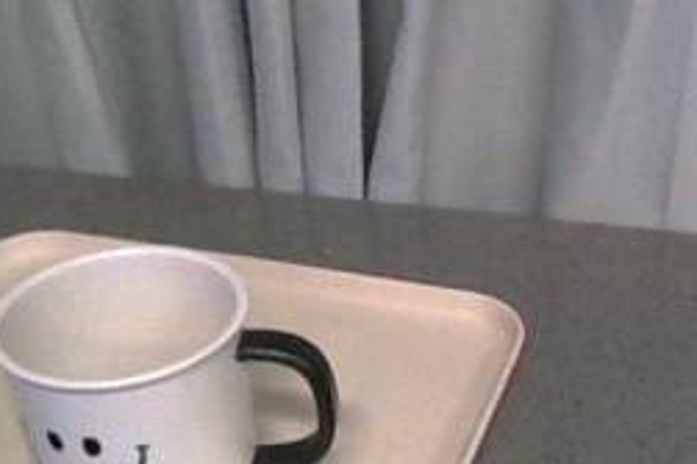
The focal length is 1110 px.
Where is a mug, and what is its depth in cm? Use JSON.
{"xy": [120, 345], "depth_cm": 46.3}
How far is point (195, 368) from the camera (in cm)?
37.7
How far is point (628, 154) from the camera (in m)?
0.612
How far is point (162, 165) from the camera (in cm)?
71.4
